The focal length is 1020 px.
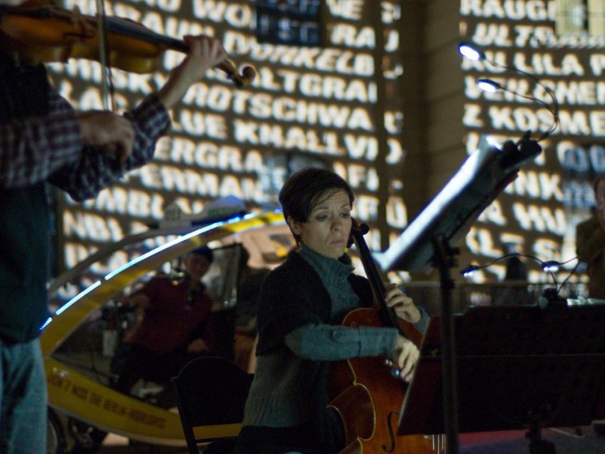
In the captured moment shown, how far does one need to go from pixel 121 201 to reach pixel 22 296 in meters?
12.7

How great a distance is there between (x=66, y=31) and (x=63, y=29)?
0.02 metres

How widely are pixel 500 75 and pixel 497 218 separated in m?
2.22

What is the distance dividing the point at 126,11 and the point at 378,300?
477 inches

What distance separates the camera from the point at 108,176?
2.52m

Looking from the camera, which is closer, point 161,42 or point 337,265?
point 161,42

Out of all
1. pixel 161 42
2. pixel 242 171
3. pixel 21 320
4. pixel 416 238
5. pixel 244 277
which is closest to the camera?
pixel 21 320

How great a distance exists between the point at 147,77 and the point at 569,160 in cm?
665

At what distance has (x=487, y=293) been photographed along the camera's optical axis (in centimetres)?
1419

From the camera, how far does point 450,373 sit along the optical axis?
113 inches

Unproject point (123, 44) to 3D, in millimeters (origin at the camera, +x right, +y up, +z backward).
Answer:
(-467, 475, -2648)

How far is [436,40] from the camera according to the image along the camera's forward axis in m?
16.6

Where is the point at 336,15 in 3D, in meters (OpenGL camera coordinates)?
(0.54, 3.43, -16.45)

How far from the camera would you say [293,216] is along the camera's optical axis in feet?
12.7

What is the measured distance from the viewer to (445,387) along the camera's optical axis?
2.87 meters

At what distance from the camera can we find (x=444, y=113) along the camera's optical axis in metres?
16.3

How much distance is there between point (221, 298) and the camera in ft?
24.8

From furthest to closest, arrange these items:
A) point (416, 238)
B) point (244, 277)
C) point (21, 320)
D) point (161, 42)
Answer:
point (244, 277) → point (416, 238) → point (161, 42) → point (21, 320)

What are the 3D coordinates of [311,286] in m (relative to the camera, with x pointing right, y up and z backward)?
(0.03, -0.22, -3.68)

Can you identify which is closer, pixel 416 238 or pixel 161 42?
pixel 161 42

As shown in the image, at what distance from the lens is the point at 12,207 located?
2.19m

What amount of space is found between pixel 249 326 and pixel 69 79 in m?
8.10

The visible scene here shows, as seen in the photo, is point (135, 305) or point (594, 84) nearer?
point (135, 305)
